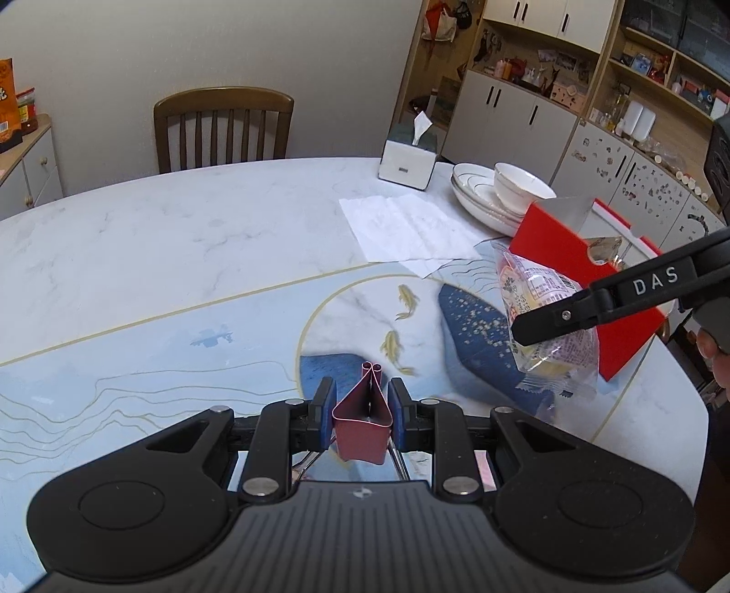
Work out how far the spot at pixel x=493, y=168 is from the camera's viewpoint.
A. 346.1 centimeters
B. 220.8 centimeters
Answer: B
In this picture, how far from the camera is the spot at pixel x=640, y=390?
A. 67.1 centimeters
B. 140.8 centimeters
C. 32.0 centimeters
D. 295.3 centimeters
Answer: C
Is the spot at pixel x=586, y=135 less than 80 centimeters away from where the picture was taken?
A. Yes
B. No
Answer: B
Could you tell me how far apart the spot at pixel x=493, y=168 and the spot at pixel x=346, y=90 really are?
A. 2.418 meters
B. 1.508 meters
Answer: B
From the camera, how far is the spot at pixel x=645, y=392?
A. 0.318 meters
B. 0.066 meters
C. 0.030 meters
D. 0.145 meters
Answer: A
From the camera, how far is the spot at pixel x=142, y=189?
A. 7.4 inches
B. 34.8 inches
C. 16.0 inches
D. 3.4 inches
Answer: C
